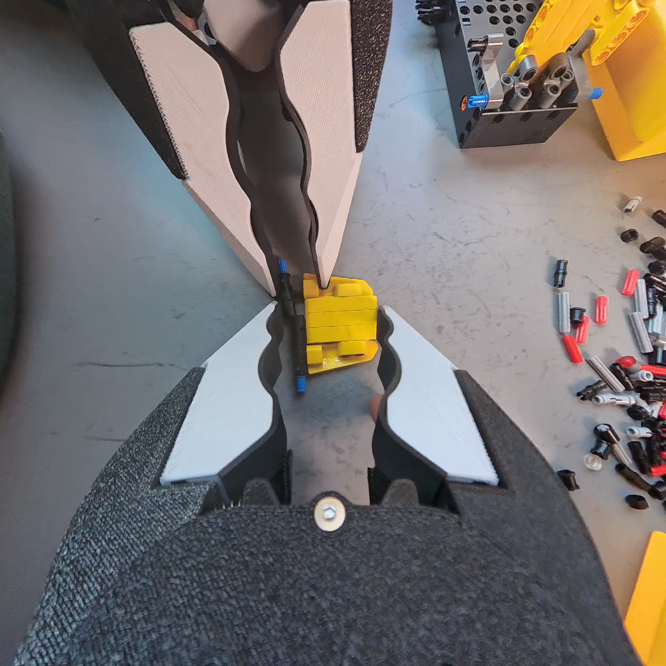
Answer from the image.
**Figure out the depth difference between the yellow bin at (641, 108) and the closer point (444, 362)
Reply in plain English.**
About 5.1 centimeters further away.

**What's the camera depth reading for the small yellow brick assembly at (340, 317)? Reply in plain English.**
Somewhere near 14.7 centimeters.

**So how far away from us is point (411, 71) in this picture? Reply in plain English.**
Its depth is about 18.2 centimeters.

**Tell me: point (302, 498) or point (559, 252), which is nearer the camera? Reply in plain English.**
Pretty sure it's point (302, 498).

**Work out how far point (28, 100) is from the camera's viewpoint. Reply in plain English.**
16.4 centimeters from the camera.

